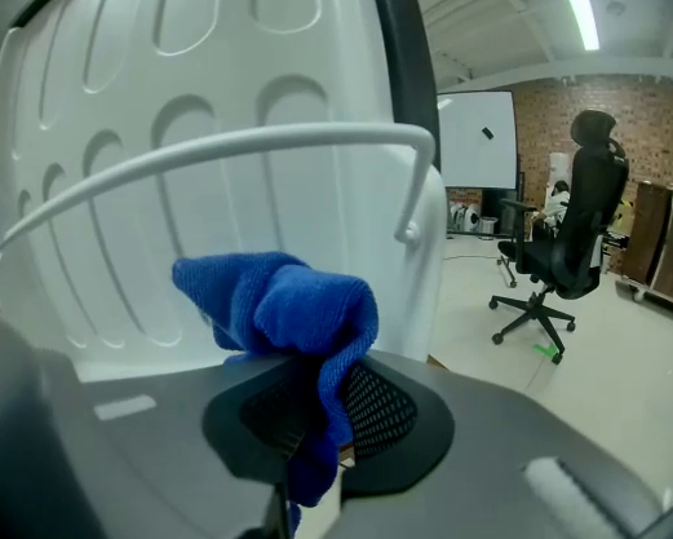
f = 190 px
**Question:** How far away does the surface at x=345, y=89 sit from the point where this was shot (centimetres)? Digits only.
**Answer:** 8.9

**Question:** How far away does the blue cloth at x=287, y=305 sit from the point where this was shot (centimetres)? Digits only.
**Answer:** 8.4

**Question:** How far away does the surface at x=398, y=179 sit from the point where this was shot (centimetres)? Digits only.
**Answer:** 8.2

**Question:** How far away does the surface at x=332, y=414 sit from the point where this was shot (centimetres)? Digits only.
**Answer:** 9.3

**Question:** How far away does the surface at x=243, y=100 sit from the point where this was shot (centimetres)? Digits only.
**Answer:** 8.0

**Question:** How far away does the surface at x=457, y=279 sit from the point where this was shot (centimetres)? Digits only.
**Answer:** 174.0

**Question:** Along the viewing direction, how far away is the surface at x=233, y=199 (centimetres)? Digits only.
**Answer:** 10.2

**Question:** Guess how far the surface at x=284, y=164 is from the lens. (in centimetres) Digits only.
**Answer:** 10.2

